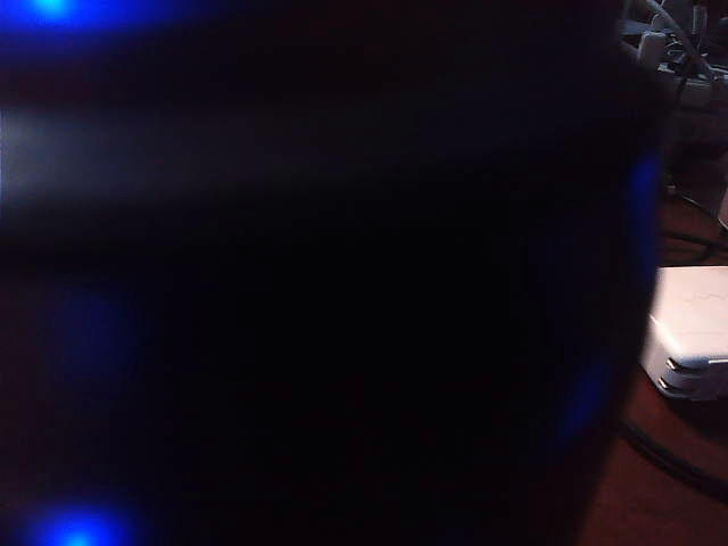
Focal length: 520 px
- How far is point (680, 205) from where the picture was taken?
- Depth: 426 mm.
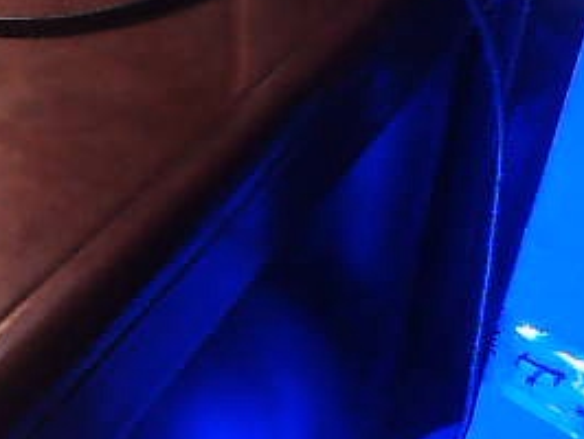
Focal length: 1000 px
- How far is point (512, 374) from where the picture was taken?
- Depth: 438 mm.
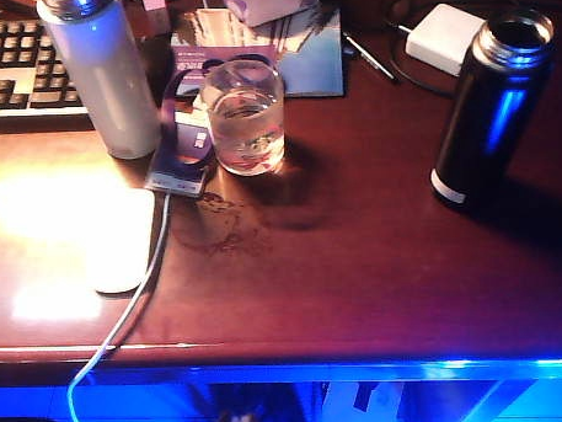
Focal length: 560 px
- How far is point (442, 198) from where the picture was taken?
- Depth: 553 mm.
